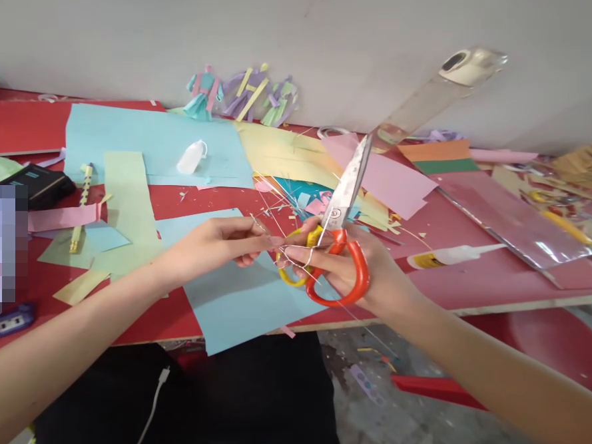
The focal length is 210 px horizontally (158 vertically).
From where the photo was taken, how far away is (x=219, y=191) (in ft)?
1.081

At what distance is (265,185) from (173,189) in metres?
0.159

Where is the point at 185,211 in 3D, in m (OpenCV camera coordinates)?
(-0.152, -0.023, 0.277)

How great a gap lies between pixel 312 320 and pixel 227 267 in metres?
0.126

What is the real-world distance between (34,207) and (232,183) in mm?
279

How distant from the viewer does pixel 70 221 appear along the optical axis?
0.179 m

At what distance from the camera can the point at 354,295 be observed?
20.9 centimetres

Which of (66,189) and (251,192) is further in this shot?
(251,192)

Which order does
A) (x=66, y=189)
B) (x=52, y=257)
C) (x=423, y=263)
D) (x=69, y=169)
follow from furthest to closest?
(x=423, y=263), (x=69, y=169), (x=66, y=189), (x=52, y=257)

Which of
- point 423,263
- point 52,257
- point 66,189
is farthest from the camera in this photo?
point 423,263

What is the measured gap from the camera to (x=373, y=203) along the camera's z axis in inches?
19.32

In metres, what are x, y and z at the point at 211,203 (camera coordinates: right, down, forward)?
(-0.123, -0.038, 0.305)

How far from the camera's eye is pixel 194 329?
0.642ft

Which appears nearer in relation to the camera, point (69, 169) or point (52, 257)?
point (52, 257)

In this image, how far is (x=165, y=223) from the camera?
25.1 cm

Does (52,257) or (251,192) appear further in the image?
(251,192)

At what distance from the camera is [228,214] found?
30.9cm

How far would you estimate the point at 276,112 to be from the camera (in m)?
0.504

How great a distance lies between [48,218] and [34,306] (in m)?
0.132

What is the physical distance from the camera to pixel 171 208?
0.875ft

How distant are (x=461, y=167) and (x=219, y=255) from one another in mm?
819

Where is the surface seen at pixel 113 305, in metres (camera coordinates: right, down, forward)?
(-0.136, 0.088, 0.126)

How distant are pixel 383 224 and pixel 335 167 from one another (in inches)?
6.65
